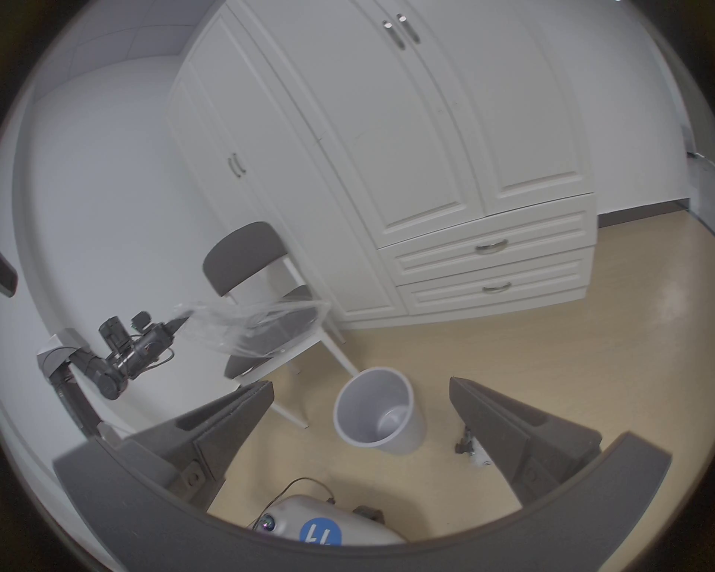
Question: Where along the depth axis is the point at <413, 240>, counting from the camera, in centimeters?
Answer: 65.4

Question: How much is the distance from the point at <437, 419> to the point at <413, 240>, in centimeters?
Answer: 61.1

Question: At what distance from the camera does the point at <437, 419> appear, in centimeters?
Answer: 52.9

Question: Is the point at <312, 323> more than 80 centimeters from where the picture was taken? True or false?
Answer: False

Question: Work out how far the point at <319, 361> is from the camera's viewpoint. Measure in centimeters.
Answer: 105.5

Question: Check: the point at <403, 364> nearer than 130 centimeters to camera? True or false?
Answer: True

